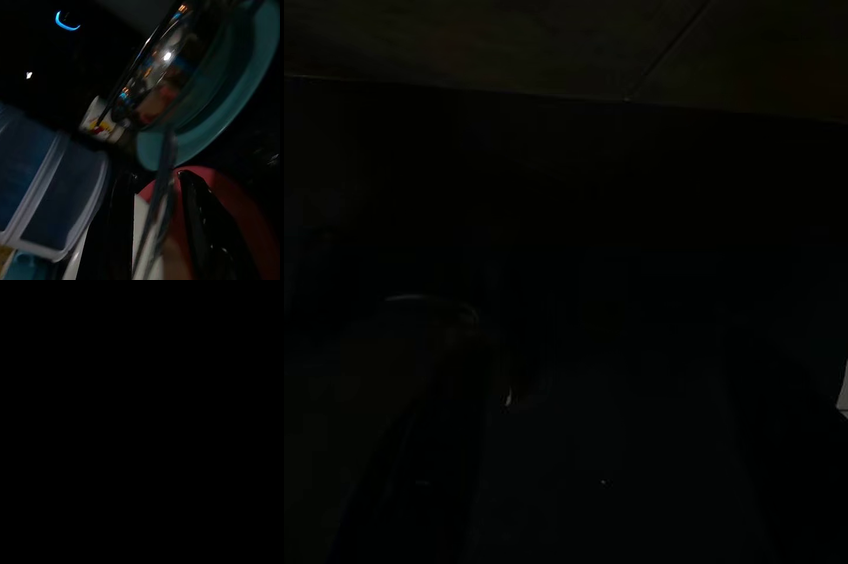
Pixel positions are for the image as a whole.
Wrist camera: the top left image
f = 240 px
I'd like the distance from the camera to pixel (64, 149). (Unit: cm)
Approx. 43.1cm.
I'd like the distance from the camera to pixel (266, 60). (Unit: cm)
Approx. 19.5cm.
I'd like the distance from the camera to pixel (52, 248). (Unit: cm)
Approx. 41.3cm.
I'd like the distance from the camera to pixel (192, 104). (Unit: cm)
Approx. 23.0cm.
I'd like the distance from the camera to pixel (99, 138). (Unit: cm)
Approx. 51.3cm.
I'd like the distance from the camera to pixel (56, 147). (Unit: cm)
Approx. 41.9cm.
